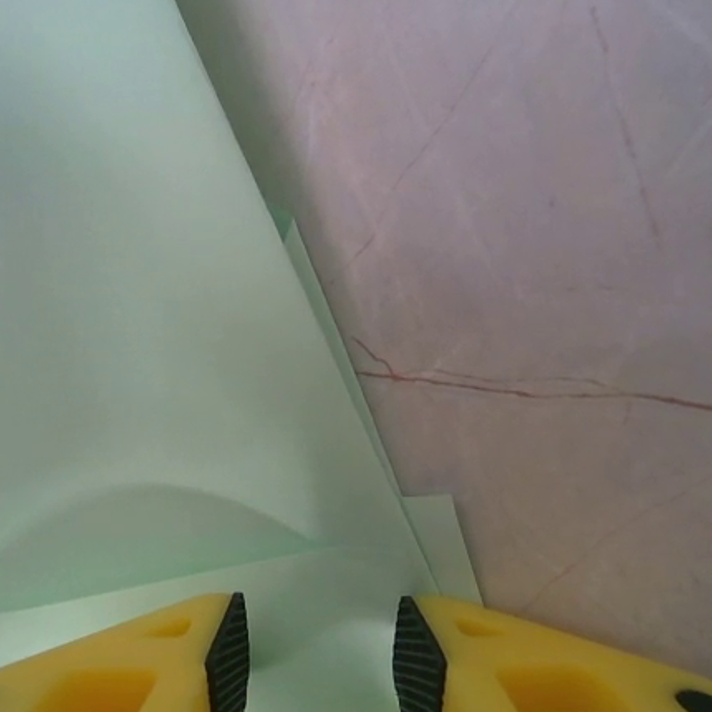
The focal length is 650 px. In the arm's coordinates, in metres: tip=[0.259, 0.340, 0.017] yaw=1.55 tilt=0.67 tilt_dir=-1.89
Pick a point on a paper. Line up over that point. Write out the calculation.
Paper: at (108, 361)
Spot straight below the gripper: (344, 608)
Gap right in the image ≈ -0.052 m
Gap up in the image ≈ 0.030 m
Image right, in the arm's axes = (cos(yaw), sin(yaw)) = (cos(1.55), sin(1.55)) = (0.021, 1.000)
Image up, in the arm's axes = (-sin(yaw), cos(yaw)) = (-1.000, 0.021)
Move = gap right * image right + gap up * image up = -0.052 * (0.021, 1.000) + 0.030 * (-1.000, 0.021) = (-0.031, -0.051) m
Goal = tip + move = (0.259, 0.340) + (-0.031, -0.051) = (0.228, 0.289) m
Length of the move = sqrt((-0.031)^2 + (-0.051)^2) = 0.060 m
Lined up before moving (within 0.02 m)? 0.060 >= 0.02, so no
